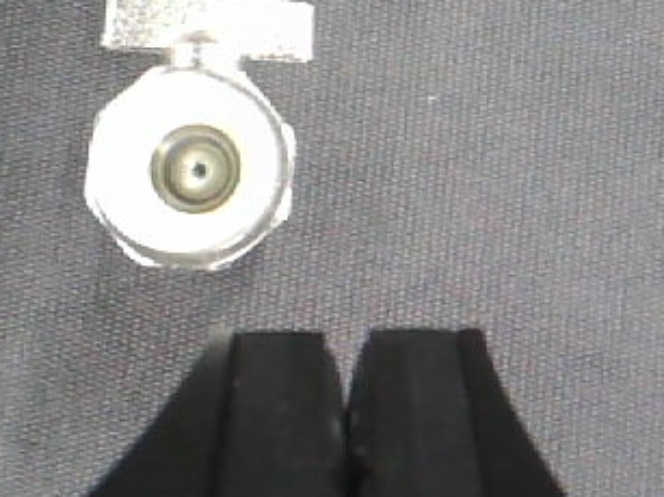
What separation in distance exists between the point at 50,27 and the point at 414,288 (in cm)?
12.2

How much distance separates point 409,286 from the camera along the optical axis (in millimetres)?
294

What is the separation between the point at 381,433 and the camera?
92 millimetres

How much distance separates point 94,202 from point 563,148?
0.451 ft

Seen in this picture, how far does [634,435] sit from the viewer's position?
0.295 m

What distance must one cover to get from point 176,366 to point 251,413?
20.0cm

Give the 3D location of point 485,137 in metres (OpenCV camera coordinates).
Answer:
(0.042, -0.031, 0.293)

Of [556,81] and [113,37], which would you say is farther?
[556,81]

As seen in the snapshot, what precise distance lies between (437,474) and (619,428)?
0.726ft

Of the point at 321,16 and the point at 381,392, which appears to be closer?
the point at 381,392

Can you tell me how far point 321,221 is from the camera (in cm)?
29.3

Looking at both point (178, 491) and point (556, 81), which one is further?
point (556, 81)

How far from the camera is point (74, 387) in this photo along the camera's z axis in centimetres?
28.9

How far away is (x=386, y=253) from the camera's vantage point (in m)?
0.294

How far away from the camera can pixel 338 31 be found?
0.292 m

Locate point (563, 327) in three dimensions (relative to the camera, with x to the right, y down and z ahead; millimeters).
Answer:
(62, 21, 295)

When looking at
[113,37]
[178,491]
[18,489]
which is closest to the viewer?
[178,491]

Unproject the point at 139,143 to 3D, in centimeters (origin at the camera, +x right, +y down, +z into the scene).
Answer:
(-4.0, -2.1, 21.9)

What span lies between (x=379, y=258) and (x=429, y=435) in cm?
20.3

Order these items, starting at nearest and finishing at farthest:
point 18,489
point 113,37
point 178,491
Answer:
point 178,491
point 113,37
point 18,489

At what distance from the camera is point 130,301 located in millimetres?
289

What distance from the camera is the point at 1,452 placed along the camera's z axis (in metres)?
0.288

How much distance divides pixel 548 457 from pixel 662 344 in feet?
0.141
